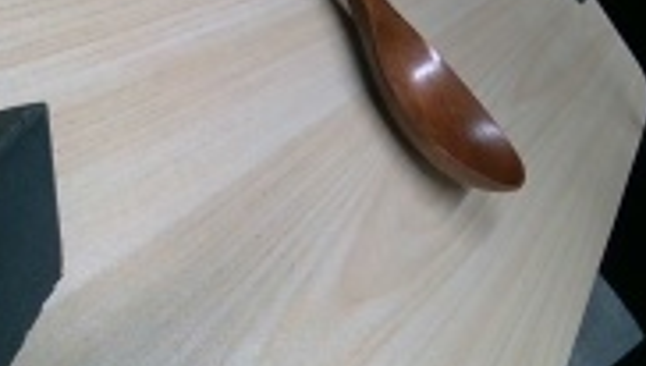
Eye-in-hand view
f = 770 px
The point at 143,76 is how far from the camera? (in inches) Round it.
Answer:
6 in
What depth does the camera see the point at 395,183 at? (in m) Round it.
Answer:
0.22 m
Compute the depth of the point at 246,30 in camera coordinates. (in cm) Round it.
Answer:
20 cm
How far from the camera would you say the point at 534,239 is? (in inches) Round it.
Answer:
10 in
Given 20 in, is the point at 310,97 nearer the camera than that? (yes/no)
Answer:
yes
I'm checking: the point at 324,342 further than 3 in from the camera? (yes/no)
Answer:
yes
